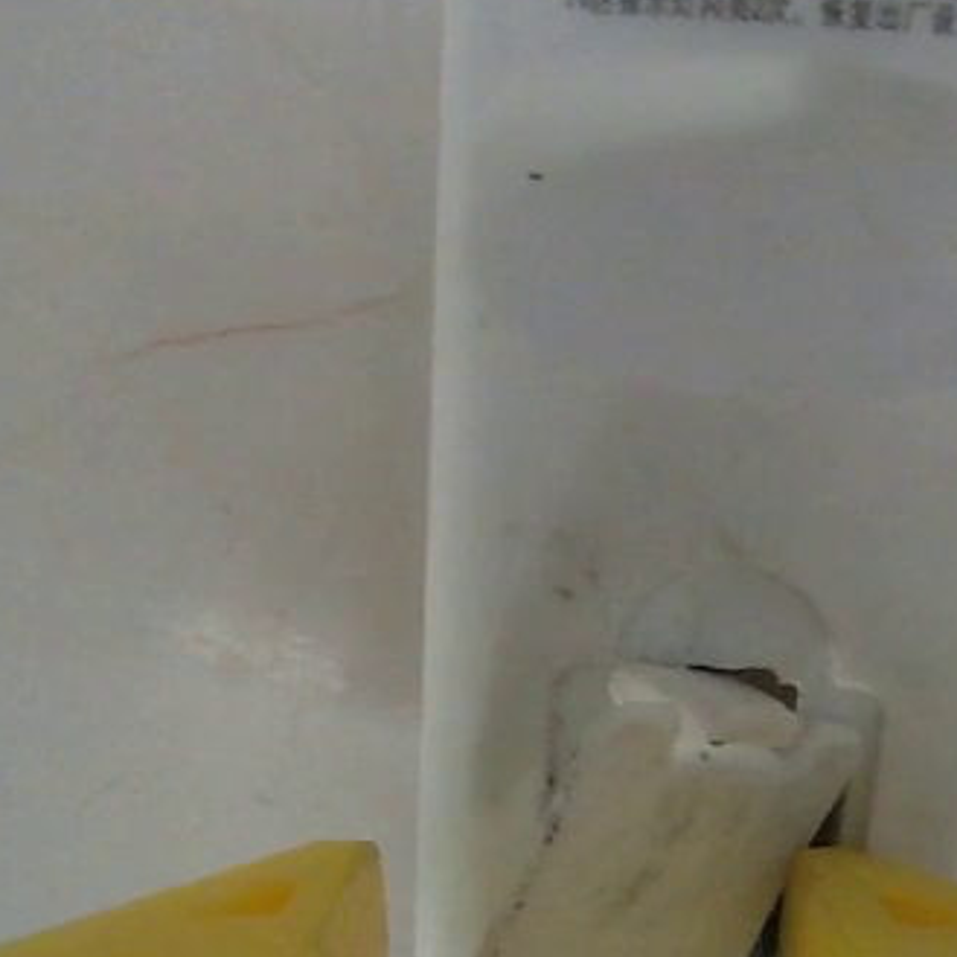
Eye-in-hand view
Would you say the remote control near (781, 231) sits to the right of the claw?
yep
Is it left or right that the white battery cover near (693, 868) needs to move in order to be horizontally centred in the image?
left
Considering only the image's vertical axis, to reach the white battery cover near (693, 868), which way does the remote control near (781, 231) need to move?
down
